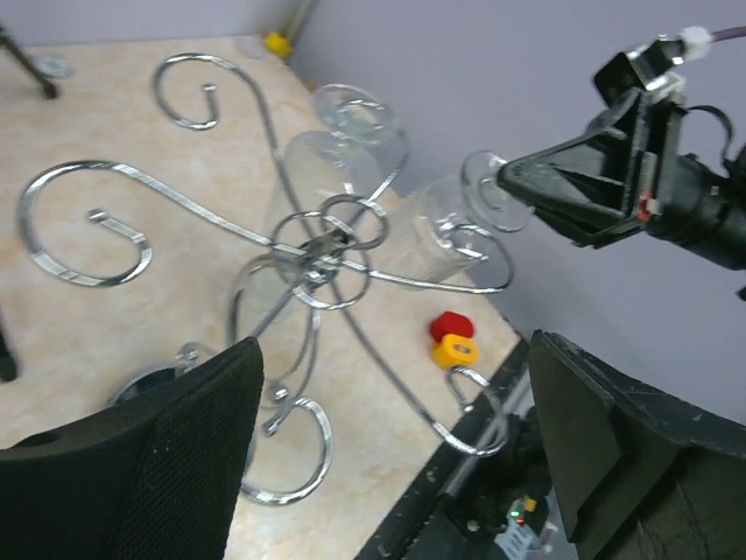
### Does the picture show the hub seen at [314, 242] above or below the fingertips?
above

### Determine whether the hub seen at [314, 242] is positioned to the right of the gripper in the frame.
no

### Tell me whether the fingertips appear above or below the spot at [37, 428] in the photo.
above

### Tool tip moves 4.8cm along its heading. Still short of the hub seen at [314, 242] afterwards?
yes

